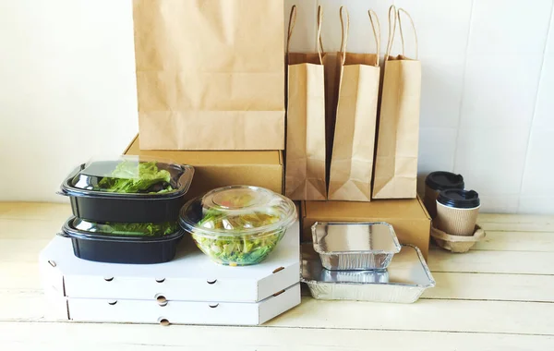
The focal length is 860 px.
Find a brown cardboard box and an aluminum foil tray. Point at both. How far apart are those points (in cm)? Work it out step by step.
Brown cardboard box: pixel (222, 166), depth ≈ 145.4 cm
Aluminum foil tray: pixel (368, 282), depth ≈ 139.3 cm
Offset across the image ≈ 30.4 cm
Depth offset = 145.4 − 139.3 = 6.1 cm
Total distance = √(offset across the image² + depth offset²) = √(30.4² + 6.1²) = 31.0 cm
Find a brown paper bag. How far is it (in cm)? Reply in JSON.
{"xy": [305, 120], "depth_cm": 153.4}
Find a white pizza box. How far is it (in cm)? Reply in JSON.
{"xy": [172, 275], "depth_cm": 132.9}
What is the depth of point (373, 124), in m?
1.529
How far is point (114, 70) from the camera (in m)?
1.659
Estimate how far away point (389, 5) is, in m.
1.593
